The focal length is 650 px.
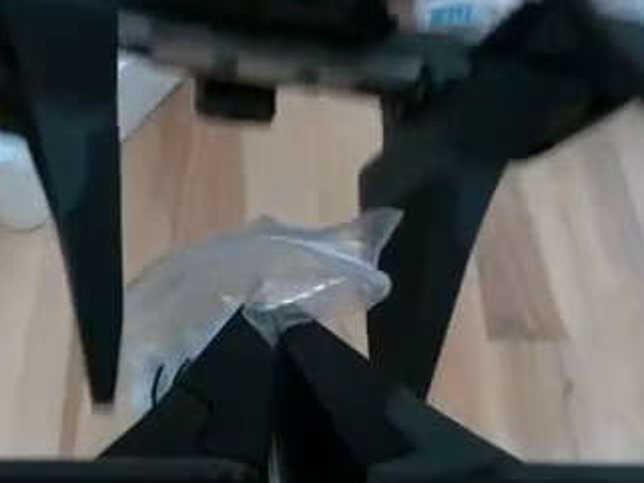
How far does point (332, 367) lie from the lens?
8.1 centimetres

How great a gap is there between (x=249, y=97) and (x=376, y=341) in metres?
0.068

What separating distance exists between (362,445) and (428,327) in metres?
0.082

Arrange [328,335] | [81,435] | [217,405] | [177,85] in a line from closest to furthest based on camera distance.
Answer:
[217,405] < [328,335] < [81,435] < [177,85]

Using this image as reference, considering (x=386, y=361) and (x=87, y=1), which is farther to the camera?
(x=386, y=361)

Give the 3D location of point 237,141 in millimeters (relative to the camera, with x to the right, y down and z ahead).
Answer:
(-58, -68, 435)

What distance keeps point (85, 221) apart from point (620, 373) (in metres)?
0.308

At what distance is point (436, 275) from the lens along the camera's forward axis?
145 millimetres

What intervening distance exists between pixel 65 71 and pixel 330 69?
0.065 m

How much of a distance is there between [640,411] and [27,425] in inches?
12.51

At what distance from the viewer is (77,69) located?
11.8 centimetres

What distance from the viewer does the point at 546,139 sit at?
0.166 m

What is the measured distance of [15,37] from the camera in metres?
0.113

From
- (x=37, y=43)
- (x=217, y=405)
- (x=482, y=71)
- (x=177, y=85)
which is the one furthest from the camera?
(x=177, y=85)

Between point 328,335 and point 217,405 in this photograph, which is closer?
point 217,405

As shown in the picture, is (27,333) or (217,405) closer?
(217,405)

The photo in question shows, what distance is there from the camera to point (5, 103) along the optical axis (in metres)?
0.134

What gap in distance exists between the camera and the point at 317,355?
0.278ft

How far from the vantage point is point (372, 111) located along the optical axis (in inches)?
17.33

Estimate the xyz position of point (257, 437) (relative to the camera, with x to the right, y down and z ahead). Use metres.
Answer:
(-0.007, 0.019, 0.064)

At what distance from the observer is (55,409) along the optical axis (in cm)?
35.3

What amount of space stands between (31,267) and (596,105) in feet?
1.134

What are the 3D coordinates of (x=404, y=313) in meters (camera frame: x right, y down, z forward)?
(0.017, 0.016, 0.148)
